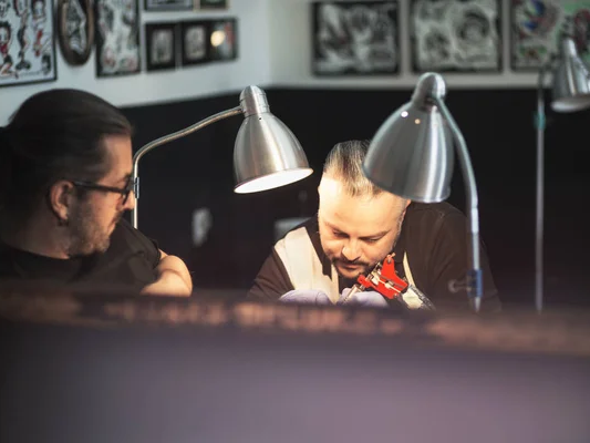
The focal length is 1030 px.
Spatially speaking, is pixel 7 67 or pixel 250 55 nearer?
pixel 7 67

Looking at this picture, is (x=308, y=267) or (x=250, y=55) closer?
(x=308, y=267)

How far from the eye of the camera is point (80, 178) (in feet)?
8.22

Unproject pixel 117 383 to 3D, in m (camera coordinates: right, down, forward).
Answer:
(-0.18, 0.17, 1.05)

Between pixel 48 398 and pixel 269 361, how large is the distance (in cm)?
28

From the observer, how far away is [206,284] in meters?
3.00

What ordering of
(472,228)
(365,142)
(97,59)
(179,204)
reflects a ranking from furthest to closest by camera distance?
(179,204) → (97,59) → (365,142) → (472,228)

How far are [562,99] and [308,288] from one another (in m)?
2.59

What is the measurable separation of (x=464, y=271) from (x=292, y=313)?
5.02ft

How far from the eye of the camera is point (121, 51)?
11.9 ft

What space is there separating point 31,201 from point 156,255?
336 millimetres

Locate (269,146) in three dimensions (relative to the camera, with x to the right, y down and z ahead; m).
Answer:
(-0.05, -0.15, 2.12)

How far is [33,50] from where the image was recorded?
3180 mm

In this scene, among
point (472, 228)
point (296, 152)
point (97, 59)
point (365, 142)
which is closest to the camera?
point (472, 228)

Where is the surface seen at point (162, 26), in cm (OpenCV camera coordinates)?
(-51, -76, 397)

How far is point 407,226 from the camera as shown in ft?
8.05

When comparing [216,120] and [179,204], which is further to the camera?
[179,204]

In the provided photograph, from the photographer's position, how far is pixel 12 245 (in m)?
2.47

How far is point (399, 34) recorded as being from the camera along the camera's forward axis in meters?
5.40

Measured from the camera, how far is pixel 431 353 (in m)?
0.89

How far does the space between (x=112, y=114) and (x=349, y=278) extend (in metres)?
0.74

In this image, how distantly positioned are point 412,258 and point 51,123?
97 centimetres

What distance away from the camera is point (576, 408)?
2.92 ft
